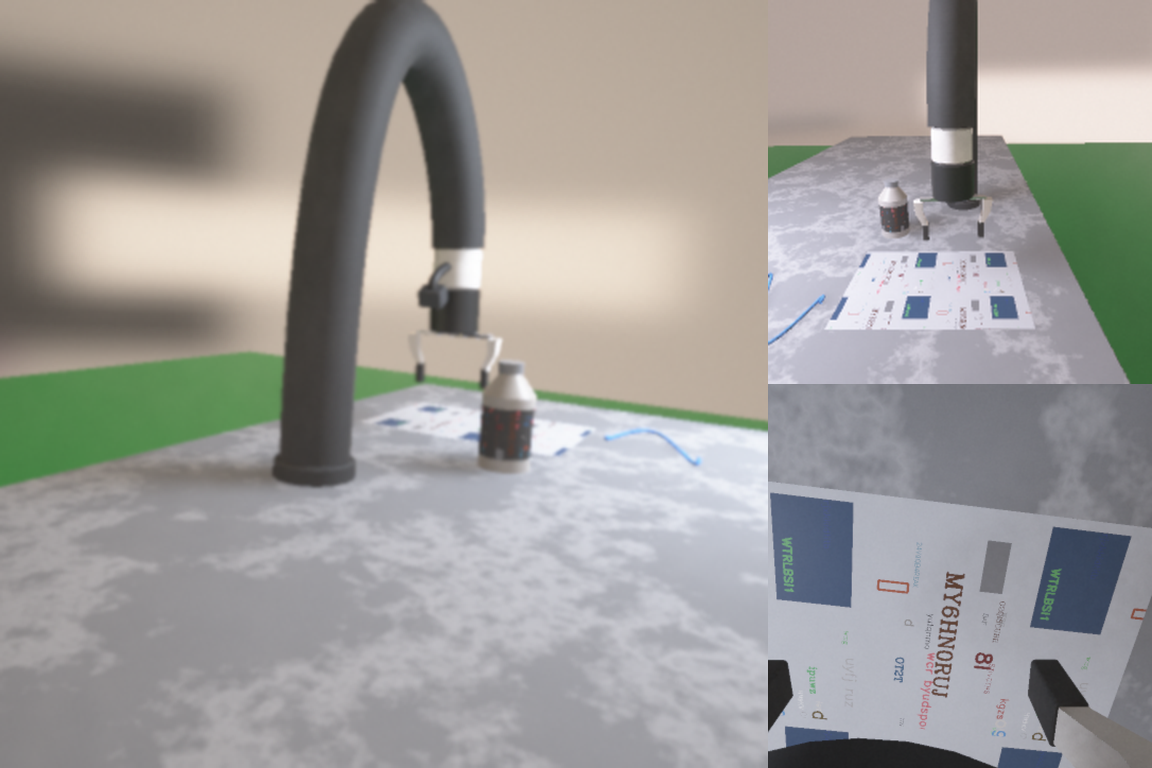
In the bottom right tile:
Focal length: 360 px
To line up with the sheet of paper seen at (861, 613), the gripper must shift left.
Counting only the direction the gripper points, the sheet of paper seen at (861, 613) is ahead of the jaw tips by 0.063 m.
